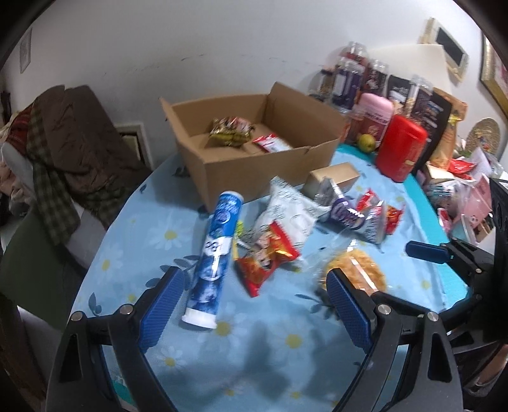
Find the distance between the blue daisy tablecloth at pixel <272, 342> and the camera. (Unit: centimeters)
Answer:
Around 16.0 centimeters.
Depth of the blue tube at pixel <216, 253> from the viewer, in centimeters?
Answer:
Around 18.1 centimeters.
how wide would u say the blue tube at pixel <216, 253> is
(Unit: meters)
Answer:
Around 0.027 meters.
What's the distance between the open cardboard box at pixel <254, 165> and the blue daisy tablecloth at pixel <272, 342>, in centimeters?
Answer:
Around 19.8 centimeters.
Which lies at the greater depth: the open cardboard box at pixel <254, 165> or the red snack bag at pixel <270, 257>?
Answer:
The open cardboard box.
